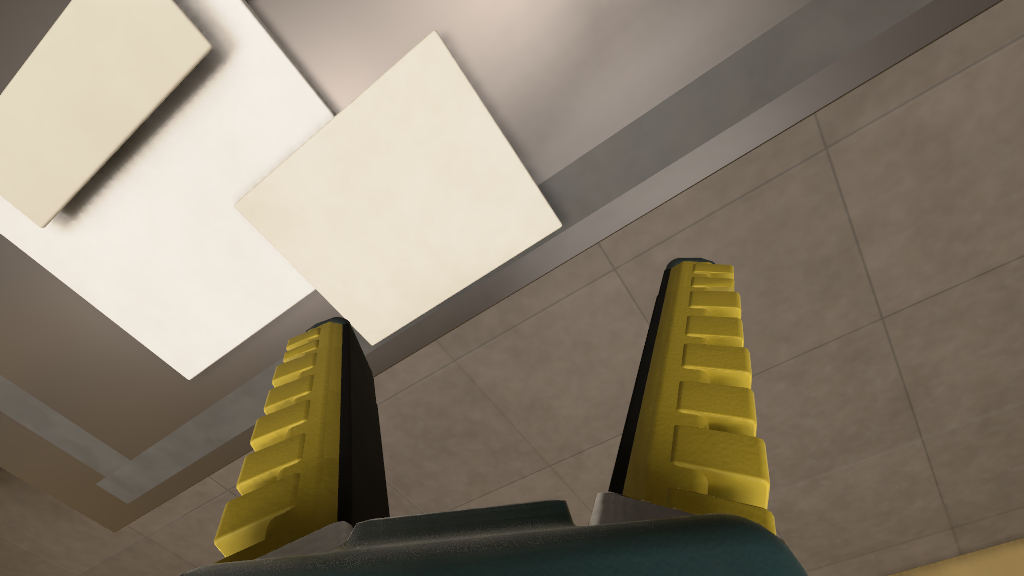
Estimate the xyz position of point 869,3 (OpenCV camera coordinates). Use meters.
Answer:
(0.244, -0.194, 0.269)

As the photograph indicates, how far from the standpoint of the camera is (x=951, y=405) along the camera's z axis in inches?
53.13

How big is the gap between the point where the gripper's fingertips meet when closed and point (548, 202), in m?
0.21

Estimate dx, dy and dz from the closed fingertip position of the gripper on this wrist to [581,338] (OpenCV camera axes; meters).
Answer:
(0.225, 0.150, 1.130)

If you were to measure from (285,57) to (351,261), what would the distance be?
0.520ft

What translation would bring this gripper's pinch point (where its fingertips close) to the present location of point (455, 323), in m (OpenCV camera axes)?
(-0.054, 0.022, 0.250)

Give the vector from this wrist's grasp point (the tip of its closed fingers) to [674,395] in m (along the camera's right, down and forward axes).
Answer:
(0.032, 0.007, -0.065)

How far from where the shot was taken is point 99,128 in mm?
292

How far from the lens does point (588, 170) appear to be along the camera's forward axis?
0.32m

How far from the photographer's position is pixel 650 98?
29.8 cm

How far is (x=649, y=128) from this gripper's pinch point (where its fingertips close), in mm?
242

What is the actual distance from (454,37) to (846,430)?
1811mm

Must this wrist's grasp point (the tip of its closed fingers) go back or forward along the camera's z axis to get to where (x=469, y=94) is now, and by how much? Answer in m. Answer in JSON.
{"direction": "forward", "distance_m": 0.148}

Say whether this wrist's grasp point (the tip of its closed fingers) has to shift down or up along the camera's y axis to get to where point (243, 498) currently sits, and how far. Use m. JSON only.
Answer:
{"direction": "down", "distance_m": 0.026}

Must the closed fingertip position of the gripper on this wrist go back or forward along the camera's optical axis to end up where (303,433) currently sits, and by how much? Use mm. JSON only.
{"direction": "back", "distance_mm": 54}

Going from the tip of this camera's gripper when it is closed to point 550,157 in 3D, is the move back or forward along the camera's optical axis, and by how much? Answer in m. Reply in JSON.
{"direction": "forward", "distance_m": 0.179}

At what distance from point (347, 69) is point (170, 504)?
2231mm

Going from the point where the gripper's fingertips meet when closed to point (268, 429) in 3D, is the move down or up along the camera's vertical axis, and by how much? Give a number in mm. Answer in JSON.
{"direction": "down", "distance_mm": 19}

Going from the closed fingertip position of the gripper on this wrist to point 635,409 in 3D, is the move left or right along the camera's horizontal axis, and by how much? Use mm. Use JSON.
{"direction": "right", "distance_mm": 25}

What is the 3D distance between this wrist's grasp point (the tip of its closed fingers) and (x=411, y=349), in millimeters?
289
